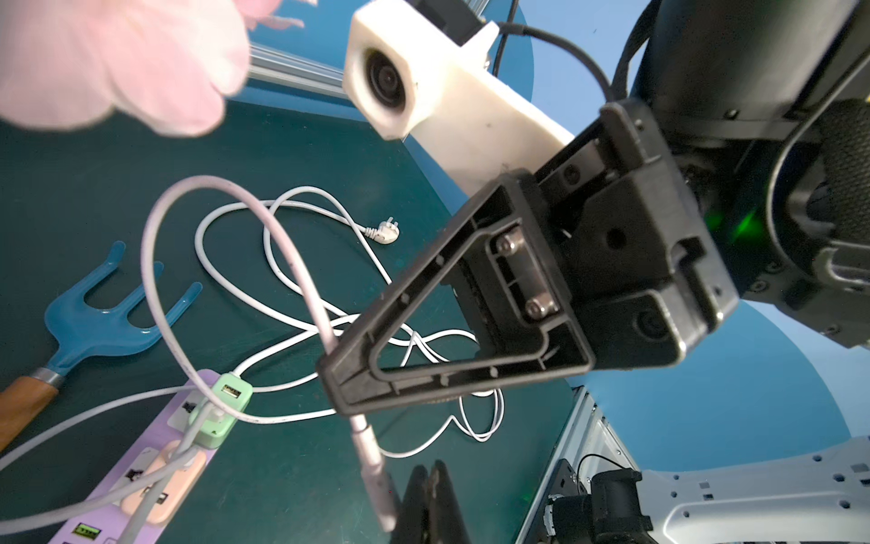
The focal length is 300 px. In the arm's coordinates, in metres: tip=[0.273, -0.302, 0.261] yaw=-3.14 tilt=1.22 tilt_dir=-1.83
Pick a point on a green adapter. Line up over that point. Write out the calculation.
Green adapter: pixel (228, 396)
Going straight down, the gripper lands at: (258, 521)
Offset right in the picture ≈ -0.056 m
Offset up in the picture ≈ 0.066 m
Picture right, in the arm's axes = (cos(yaw), sin(yaw)) = (cos(-3.14), sin(-3.14)) = (-1.000, -0.002)
Picture up, in the arm's axes = (-sin(yaw), cos(yaw)) = (0.002, -1.000)
Move = offset right × picture right + offset up × picture up = -0.056 × (-1.000, -0.002) + 0.066 × (0.002, -1.000) = (0.056, -0.066) m
New position = tip + move = (0.273, -0.302) + (0.056, -0.066) = (0.329, -0.368) m
Distance to move = √(0.056² + (-0.066)²) = 0.087 m
Lined up to begin with (within 0.02 m)? 0.087 ≥ 0.02, so no
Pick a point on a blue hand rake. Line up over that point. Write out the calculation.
Blue hand rake: pixel (94, 319)
Going straight down, the gripper lands at: (258, 521)
Offset right in the picture ≈ -0.165 m
Offset up in the picture ≈ 0.119 m
Picture right, in the arm's axes = (cos(yaw), sin(yaw)) = (cos(-3.14), sin(-3.14)) = (-1.000, -0.002)
Picture up, in the arm's axes = (-sin(yaw), cos(yaw)) = (0.002, -1.000)
Move = offset right × picture right + offset up × picture up = -0.165 × (-1.000, -0.002) + 0.119 × (0.002, -1.000) = (0.165, -0.119) m
New position = tip + move = (0.273, -0.302) + (0.165, -0.119) = (0.438, -0.421) m
Distance to move = √(0.165² + (-0.119)²) = 0.203 m
Lined up to begin with (within 0.02 m)? 0.203 ≥ 0.02, so no
